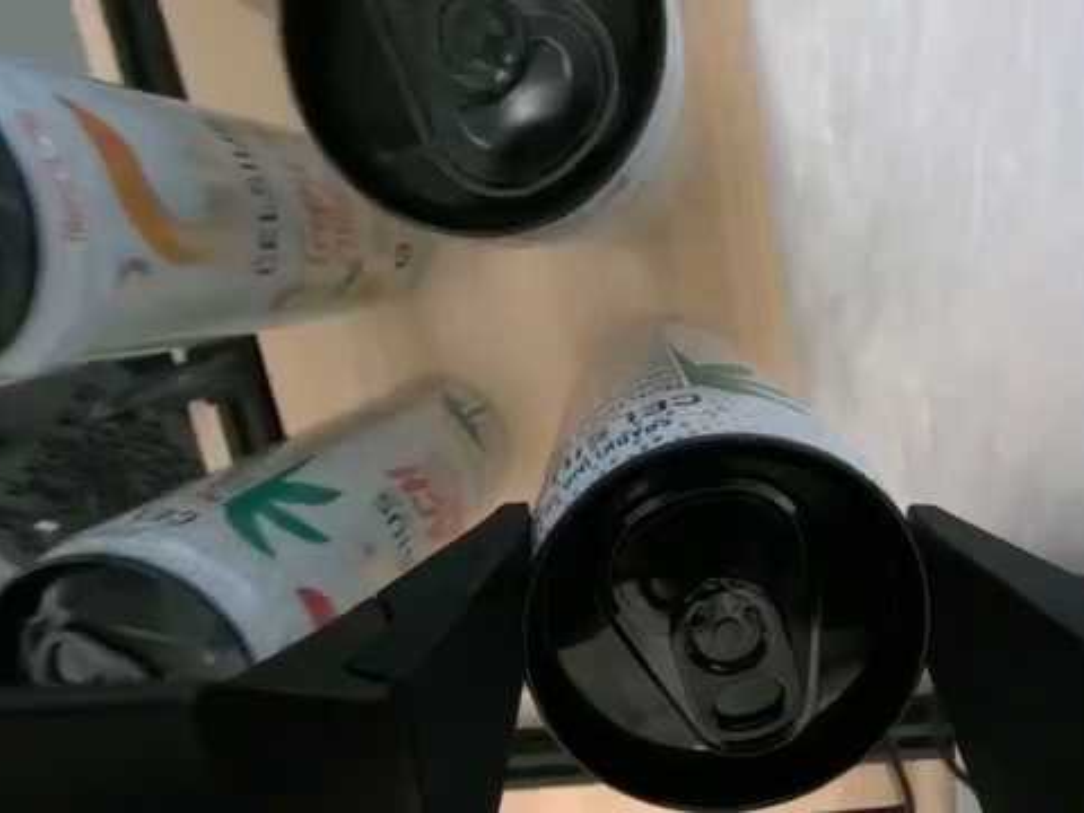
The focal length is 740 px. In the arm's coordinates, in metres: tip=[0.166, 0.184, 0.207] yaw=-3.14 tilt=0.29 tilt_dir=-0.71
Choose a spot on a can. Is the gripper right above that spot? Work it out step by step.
Can: at (721, 592)
Where the gripper would land: (722, 541)
Error right in the image ~ 0.003 m
Error up in the image ~ 0.001 m
Image right, in the arm's axes = (cos(yaw), sin(yaw)) = (cos(-3.14), sin(-3.14)) = (-1.000, -0.002)
Image up, in the arm's axes = (-sin(yaw), cos(yaw)) = (0.002, -1.000)
Move = error right * image right + error up * image up = 0.003 * (-1.000, -0.002) + 0.001 * (0.002, -1.000) = (-0.003, -0.001) m
Goal = tip + move = (0.166, 0.184) + (-0.003, -0.001) = (0.163, 0.183) m
Length of the move = sqrt((-0.003)**2 + (-0.001)**2) = 0.003 m
Lined up (within 0.02 m)? 0.003 < 0.02, so yes
